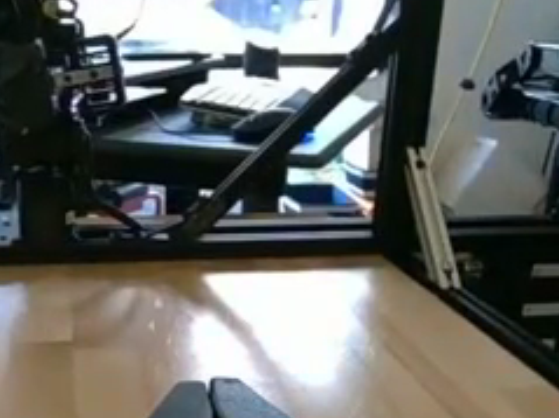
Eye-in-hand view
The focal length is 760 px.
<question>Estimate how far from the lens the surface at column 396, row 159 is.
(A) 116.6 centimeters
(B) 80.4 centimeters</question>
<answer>B</answer>
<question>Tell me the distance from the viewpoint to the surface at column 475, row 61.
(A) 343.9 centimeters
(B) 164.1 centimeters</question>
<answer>A</answer>
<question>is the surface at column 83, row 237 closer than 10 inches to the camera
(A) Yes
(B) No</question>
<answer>B</answer>
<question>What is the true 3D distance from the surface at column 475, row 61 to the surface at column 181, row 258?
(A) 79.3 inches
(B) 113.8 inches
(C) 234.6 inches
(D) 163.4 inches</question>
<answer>B</answer>
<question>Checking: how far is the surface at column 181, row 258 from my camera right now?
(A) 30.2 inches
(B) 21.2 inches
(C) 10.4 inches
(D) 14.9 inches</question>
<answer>A</answer>
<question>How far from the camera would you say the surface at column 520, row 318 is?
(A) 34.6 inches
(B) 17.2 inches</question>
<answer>A</answer>
